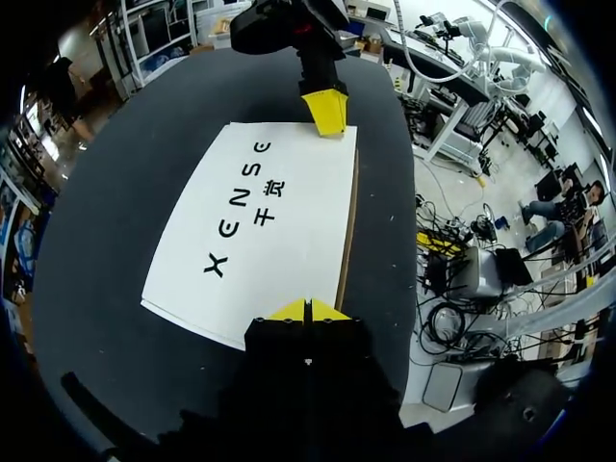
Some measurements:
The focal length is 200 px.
Q1. Depth order question: does the surface at x=299, y=97 come after the surface at x=244, y=237 going away from the camera? Reply YES or NO.
A1. YES

Q2. Let me know the depth of the surface at x=363, y=126. I need it in m.
A2. Seen from the camera, the surface at x=363, y=126 lies at a depth of 0.266 m.

Q3. Find how much deeper the surface at x=343, y=292 is than the surface at x=287, y=312 in this image. I need it in m.
A3. Seen from the camera, the surface at x=343, y=292 lies further off than the surface at x=287, y=312 by about 0.071 m.

Q4. From the camera, how far is the surface at x=385, y=268? I need it in m.
A4. The surface at x=385, y=268 lies at roughly 0.178 m from the camera.

Q5. Where along the depth axis is the surface at x=183, y=318, counting from the camera? I need it in m.
A5. The distance between the lens and the surface at x=183, y=318 is 0.106 m.

